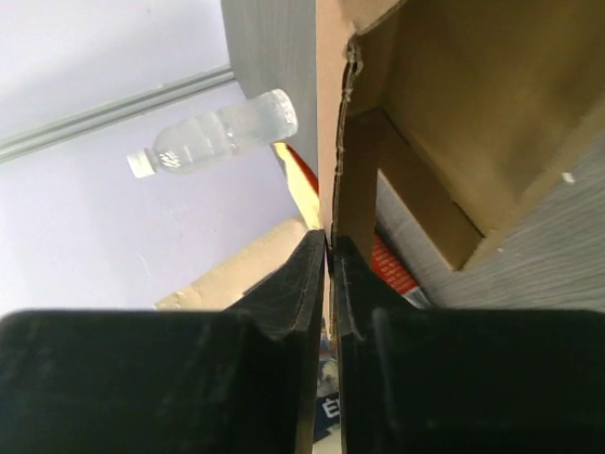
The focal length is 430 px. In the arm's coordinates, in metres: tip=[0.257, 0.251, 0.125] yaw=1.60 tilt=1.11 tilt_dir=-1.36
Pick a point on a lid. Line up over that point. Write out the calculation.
Lid: at (137, 160)
Going straight down, the gripper lands at: (566, 136)
Offset right in the picture ~ -0.305 m
Offset up in the picture ~ -0.271 m
Picture right, in the arm's axes = (cos(yaw), sin(yaw)) = (cos(1.60), sin(1.60)) = (-0.029, 1.000)
Picture up, in the arm's axes = (-sin(yaw), cos(yaw)) = (-1.000, -0.029)
Move = offset right * picture right + offset up * picture up = -0.305 * (-0.029, 1.000) + (-0.271) * (-1.000, -0.029) = (0.280, -0.297) m
New position = tip + move = (0.257, 0.251) + (0.280, -0.297) = (0.537, -0.046) m
Distance to move = sqrt(0.280**2 + (-0.297)**2) = 0.408 m
Lined up to begin with (within 0.02 m)? 0.408 >= 0.02, so no
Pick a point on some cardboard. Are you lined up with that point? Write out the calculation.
Cardboard: at (479, 55)
Going straight down, the gripper lands at: (566, 136)
Offset right in the picture ~ -0.055 m
Offset up in the picture ~ 0.000 m
Picture right, in the arm's axes = (cos(yaw), sin(yaw)) = (cos(1.60), sin(1.60)) = (-0.029, 1.000)
Picture up, in the arm's axes = (-sin(yaw), cos(yaw)) = (-1.000, -0.029)
Move = offset right * picture right + offset up * picture up = -0.055 * (-0.029, 1.000) + 0.000 * (-1.000, -0.029) = (0.002, -0.055) m
New position = tip + move = (0.257, 0.251) + (0.002, -0.055) = (0.259, 0.196) m
Distance to move = sqrt(0.002**2 + (-0.055)**2) = 0.055 m
Lined up (within 0.02 m)? 0.055 >= 0.02, so no
